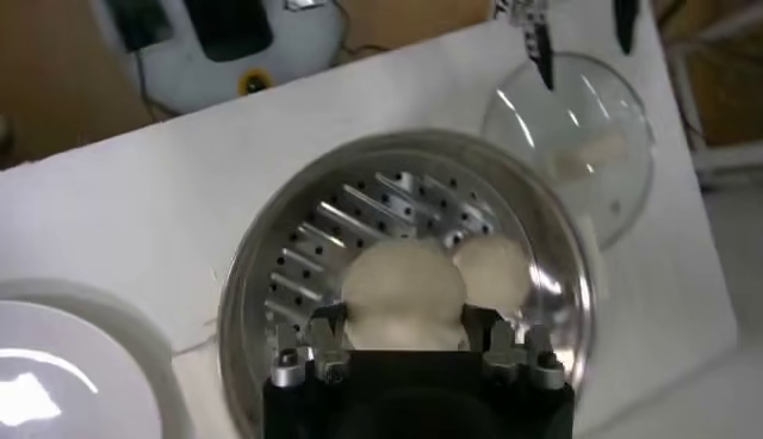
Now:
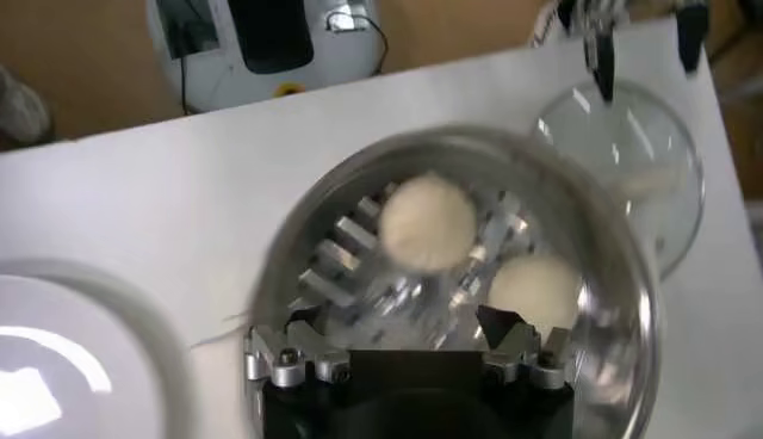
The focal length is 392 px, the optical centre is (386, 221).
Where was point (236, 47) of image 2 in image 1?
[192, 35]
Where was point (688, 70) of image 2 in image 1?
[624, 48]
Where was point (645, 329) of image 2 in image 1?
[585, 302]
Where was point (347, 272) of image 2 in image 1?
[313, 270]
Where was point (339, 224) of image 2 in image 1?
[300, 229]
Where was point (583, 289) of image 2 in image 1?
[532, 263]
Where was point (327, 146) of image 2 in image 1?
[290, 143]
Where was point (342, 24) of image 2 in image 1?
[300, 1]
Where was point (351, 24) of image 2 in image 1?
[309, 1]
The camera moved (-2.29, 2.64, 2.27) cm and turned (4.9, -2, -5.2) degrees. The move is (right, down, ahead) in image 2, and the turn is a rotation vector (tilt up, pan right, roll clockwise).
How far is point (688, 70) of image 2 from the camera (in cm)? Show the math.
In image 1: (624, 48)
Lens distortion: small
Corrected for the turn = (624, 48) rotated by (-4.9, 2, 5.2) degrees = (649, 106)
Parallax in x = 649 - 688 = -39 px
Pixels from centre = 649 - 386 = 263 px
Depth = (focal length × move right - pixels from centre × move ahead) / parallax = (392 × (-2.29) - 263 × 2.27) / (-39) = (-897.68 - 597.01) / (-39) = -1494.69 / (-39) = 38.3 cm
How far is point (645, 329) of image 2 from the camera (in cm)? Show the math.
In image 1: (585, 302)
Lens distortion: small
Corrected for the turn = (585, 302) rotated by (-4.9, 2, 5.2) degrees = (597, 359)
Parallax in x = 597 - 645 = -48 px
Pixels from centre = 597 - 386 = 211 px
Depth = (focal length × move right - pixels from centre × move ahead) / parallax = (392 × (-2.29) - 211 × 2.27) / (-48) = (-897.68 - 478.97) / (-48) = -1376.65 / (-48) = 28.7 cm
